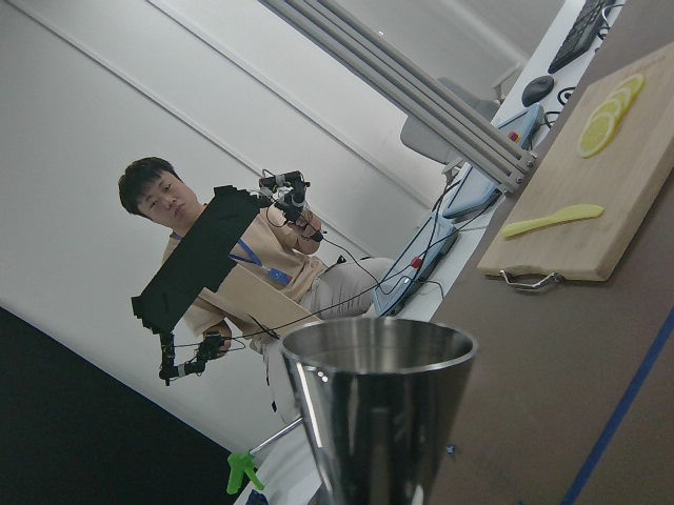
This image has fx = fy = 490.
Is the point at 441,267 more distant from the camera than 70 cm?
Yep
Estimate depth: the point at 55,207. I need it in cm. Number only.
239.6
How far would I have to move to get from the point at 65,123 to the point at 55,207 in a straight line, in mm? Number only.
426
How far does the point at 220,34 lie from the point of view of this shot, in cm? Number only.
261.0
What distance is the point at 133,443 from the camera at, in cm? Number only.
230.9
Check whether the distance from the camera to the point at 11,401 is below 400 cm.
Yep
